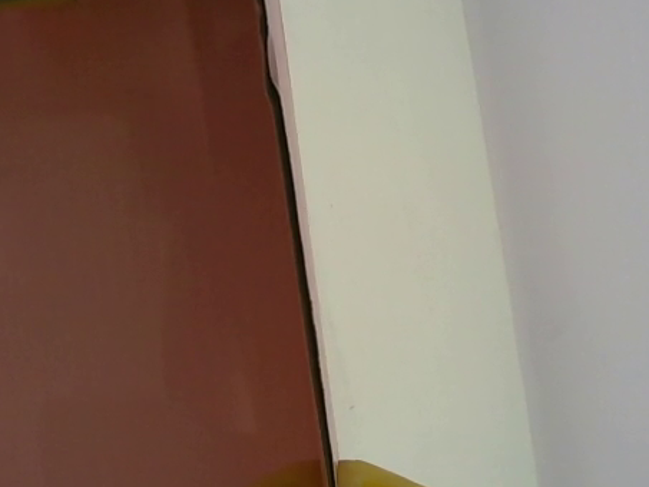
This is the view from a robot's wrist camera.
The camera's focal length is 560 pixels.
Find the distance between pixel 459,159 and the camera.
16.0 inches
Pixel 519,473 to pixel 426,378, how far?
7.9 inches
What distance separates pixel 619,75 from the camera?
16.7 inches
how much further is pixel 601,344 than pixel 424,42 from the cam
3.7 inches
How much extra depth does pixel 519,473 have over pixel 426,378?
5.1 inches
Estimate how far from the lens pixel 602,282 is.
18.0 inches
